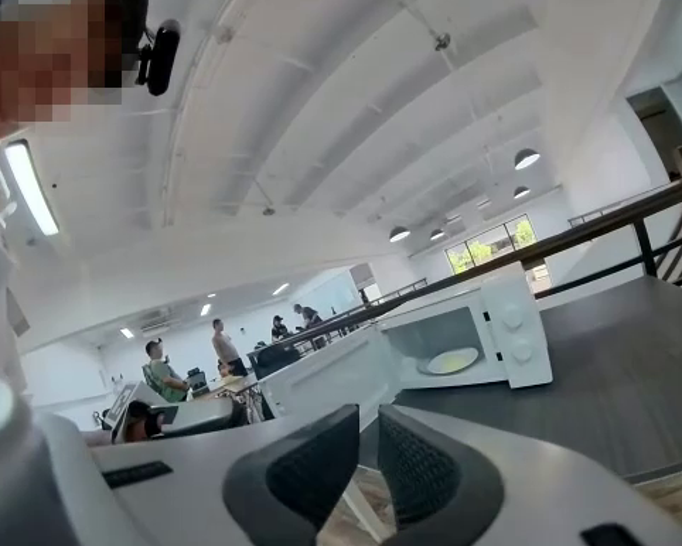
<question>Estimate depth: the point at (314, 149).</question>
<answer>Approx. 361.8 cm</answer>
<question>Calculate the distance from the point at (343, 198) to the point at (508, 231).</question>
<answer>Approx. 514.6 cm</answer>
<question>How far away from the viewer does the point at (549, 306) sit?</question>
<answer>Approx. 72.0 cm</answer>
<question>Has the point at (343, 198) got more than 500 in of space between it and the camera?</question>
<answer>No</answer>
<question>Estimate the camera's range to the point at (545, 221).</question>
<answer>Approx. 500.1 cm</answer>
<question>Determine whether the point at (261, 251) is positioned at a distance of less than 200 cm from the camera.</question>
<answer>No</answer>
